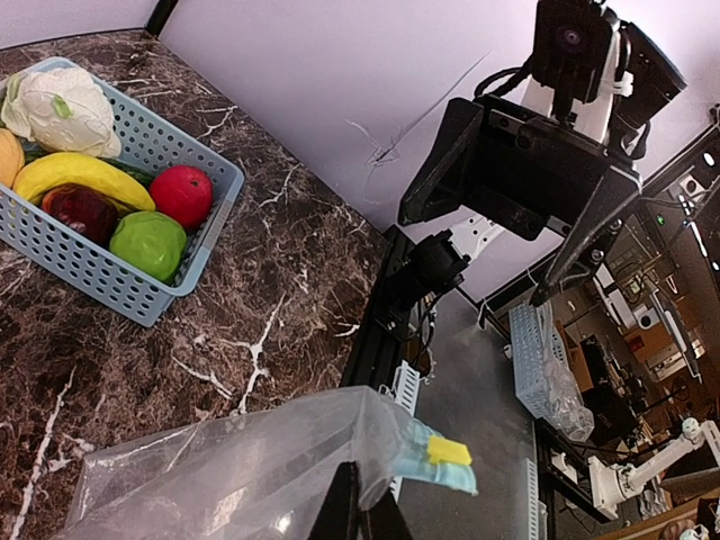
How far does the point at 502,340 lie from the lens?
878mm

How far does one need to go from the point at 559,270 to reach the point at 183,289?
0.270 meters

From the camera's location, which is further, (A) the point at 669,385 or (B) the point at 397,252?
(A) the point at 669,385

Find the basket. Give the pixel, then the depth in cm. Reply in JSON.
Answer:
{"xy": [135, 298], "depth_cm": 29.9}

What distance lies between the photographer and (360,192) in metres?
0.810

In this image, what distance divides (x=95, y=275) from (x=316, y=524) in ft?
1.011

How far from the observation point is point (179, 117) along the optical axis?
21.69 inches

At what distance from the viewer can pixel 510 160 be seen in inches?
8.03

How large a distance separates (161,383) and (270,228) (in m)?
0.291

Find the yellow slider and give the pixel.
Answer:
(450, 452)

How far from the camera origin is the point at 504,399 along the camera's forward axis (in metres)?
0.727

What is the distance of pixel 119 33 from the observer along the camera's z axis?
1.857ft

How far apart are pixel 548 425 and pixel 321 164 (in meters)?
0.769

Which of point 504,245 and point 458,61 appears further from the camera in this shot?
point 504,245

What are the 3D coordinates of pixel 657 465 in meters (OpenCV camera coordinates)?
(0.677, 0.426, 0.584)

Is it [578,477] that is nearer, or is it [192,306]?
[192,306]

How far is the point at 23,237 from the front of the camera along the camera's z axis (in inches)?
9.98

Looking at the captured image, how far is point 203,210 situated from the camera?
1.316 feet

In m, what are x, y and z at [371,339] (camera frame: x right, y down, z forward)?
(0.032, 0.098, 0.555)
